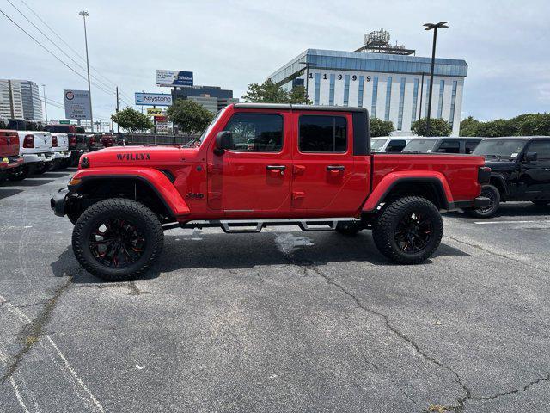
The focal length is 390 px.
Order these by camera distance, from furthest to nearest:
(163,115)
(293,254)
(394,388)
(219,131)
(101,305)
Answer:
(163,115), (293,254), (219,131), (101,305), (394,388)

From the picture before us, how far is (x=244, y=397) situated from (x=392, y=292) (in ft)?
7.67

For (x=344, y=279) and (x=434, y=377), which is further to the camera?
(x=344, y=279)

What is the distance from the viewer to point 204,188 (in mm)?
4633

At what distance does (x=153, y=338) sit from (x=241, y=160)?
2.26 m

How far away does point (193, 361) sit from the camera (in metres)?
2.88

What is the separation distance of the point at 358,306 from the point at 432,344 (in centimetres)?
84

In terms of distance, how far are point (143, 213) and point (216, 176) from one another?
3.01 feet

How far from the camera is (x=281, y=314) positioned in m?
3.67

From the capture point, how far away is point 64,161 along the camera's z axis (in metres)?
17.0

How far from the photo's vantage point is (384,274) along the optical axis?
4.85 meters

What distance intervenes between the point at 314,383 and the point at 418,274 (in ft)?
8.87

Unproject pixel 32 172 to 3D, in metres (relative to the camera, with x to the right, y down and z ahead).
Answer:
(-8.19, -1.15, 13.21)

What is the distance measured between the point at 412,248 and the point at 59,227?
595 centimetres

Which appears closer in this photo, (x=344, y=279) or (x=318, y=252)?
(x=344, y=279)

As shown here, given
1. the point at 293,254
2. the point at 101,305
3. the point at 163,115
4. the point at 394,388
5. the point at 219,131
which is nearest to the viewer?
the point at 394,388

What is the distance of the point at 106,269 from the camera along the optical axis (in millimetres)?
4375

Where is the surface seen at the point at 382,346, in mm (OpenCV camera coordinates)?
(867, 1122, 3146)

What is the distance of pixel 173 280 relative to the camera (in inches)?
178

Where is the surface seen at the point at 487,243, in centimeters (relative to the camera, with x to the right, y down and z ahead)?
(356, 61, 655)

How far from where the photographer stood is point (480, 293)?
4.29 metres

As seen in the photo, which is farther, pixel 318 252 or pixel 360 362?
pixel 318 252

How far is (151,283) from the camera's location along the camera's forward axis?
14.4 ft
